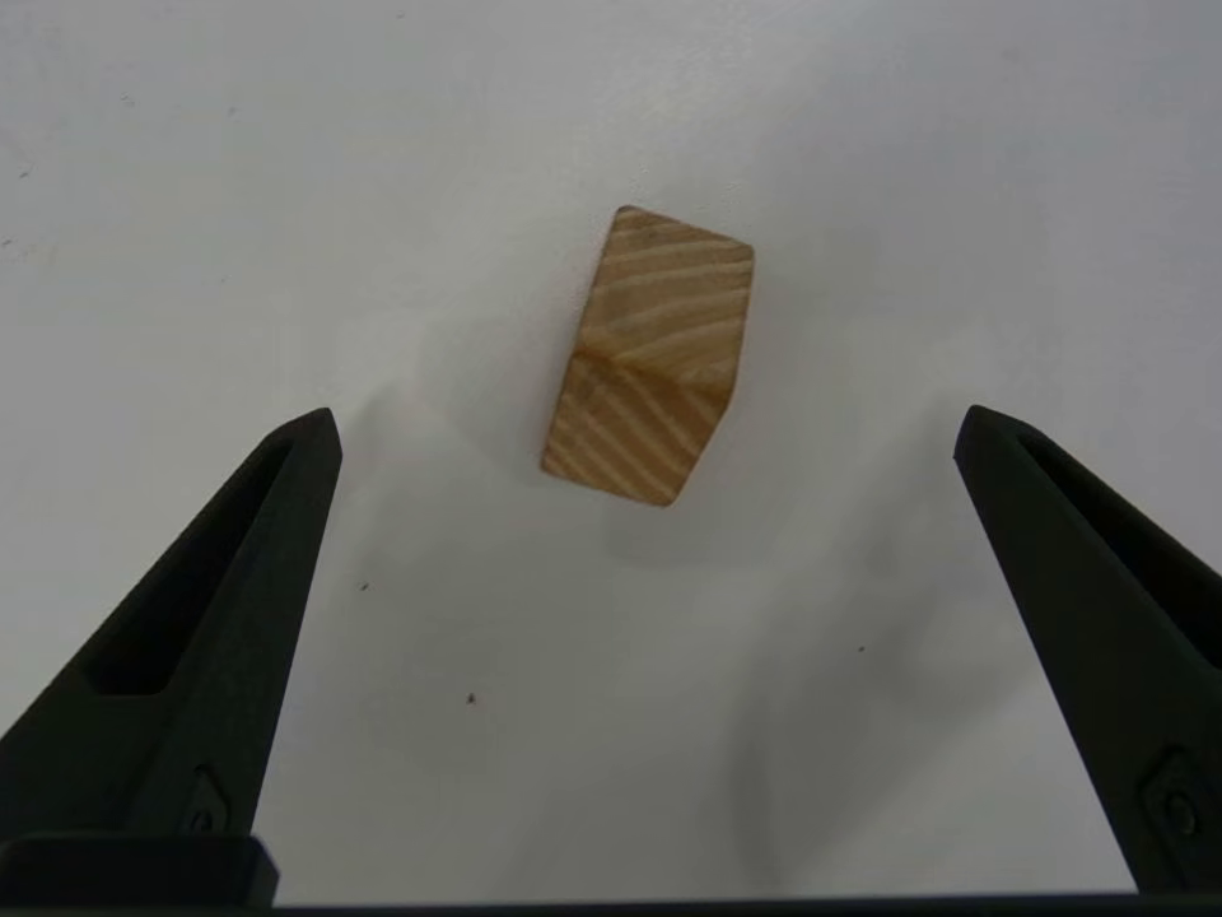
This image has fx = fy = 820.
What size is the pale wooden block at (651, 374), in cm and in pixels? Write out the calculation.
Real size ≈ 4.7 cm
Edge pixels: (616, 493), (695, 226)
Size in pixels = √((695 − 616)² + (493 − 226)²) = 278 px
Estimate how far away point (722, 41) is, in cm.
13.5
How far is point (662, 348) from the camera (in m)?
0.123
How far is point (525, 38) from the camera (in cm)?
13.5
